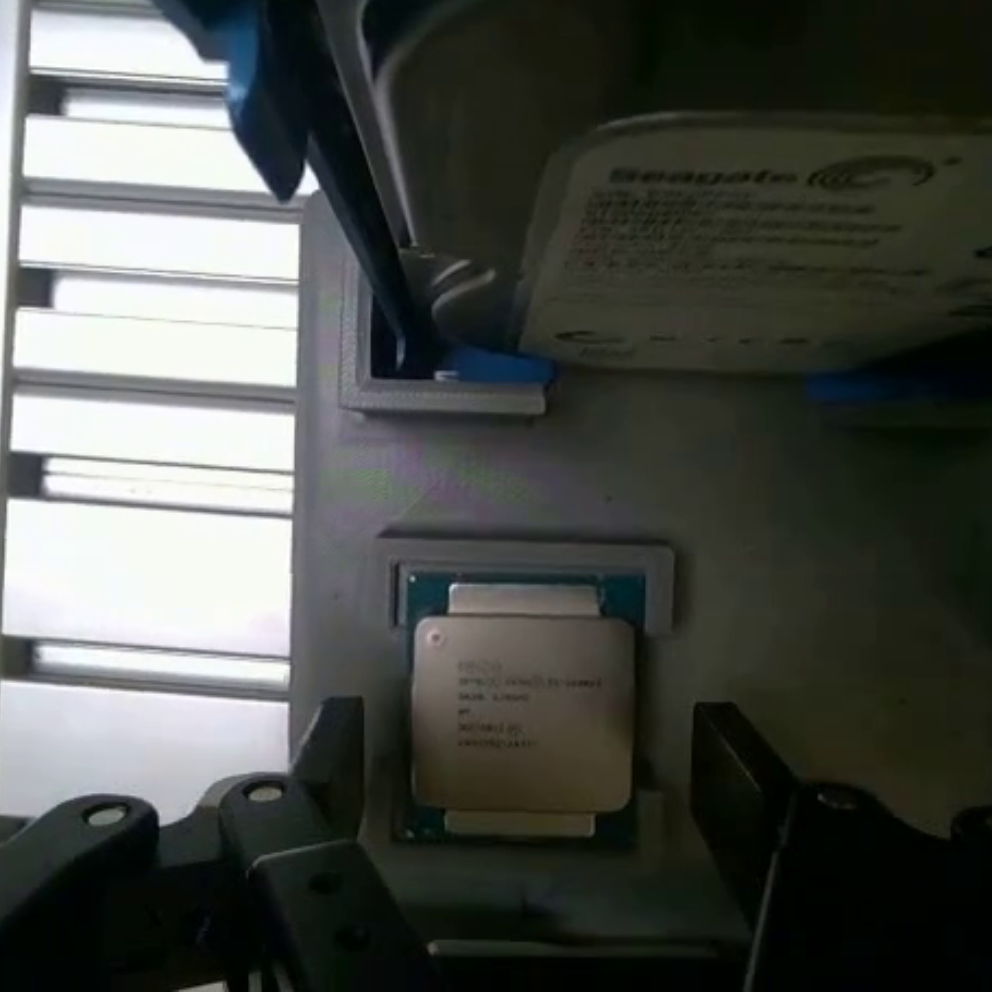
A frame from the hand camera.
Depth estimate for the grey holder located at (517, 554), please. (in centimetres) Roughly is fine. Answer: 17
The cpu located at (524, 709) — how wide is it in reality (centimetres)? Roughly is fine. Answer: 4
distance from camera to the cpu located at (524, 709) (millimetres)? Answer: 162
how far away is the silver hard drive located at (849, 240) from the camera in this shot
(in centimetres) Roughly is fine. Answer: 8
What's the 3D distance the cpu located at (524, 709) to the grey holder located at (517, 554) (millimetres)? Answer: 29
